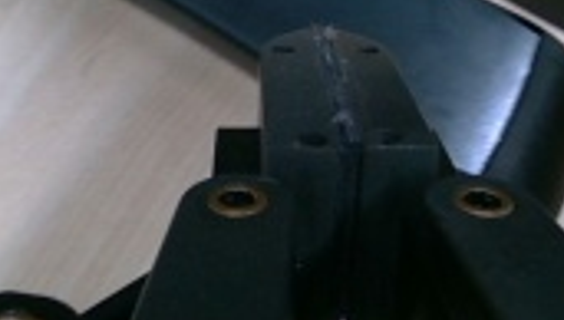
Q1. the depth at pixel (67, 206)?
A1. Depth: 0.168 m.

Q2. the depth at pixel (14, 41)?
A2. Depth: 0.173 m.

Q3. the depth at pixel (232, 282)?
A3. Depth: 0.065 m.

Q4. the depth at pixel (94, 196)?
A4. Depth: 0.169 m.

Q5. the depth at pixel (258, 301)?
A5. Depth: 0.063 m.

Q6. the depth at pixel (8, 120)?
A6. Depth: 0.170 m.

